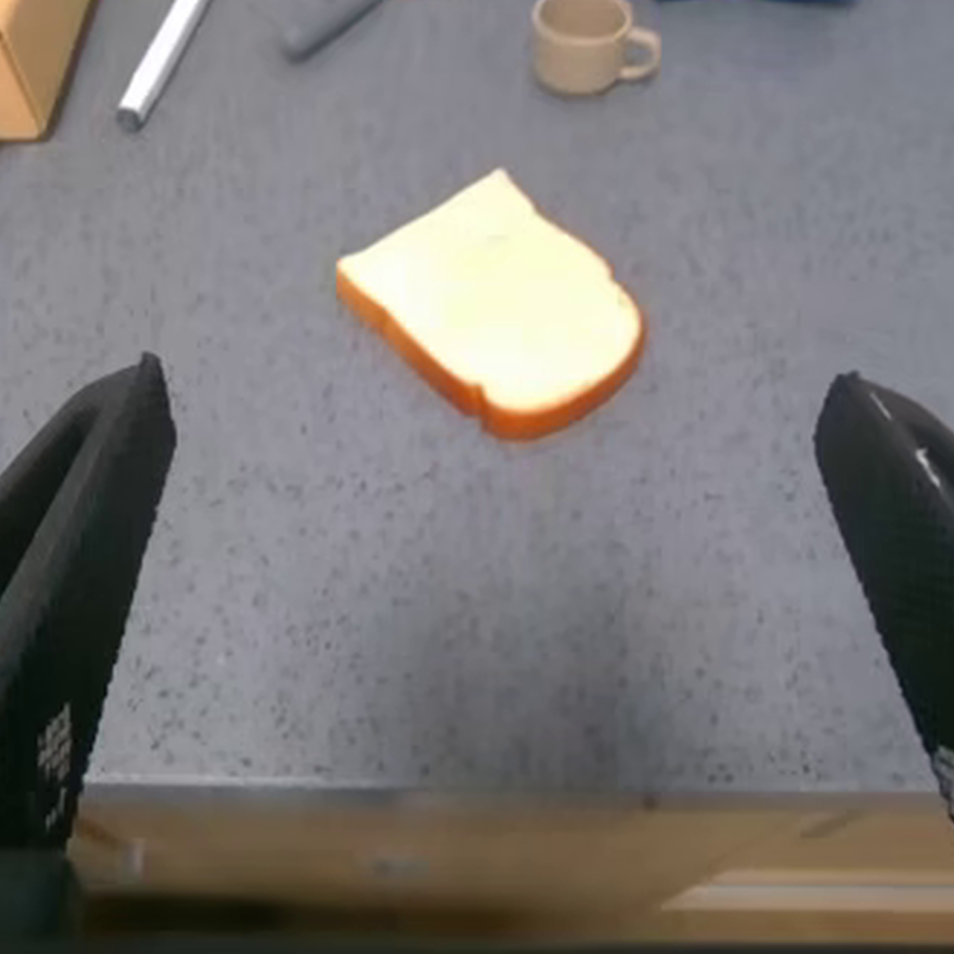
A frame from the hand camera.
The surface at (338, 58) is 0.0 centimetres above the counter.
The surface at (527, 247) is 2.0 centimetres above the counter.
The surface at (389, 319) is 1.6 centimetres above the counter.
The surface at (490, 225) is 2.0 centimetres above the counter.
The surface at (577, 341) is 2.0 centimetres above the counter.
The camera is 36.3 centimetres above the counter.
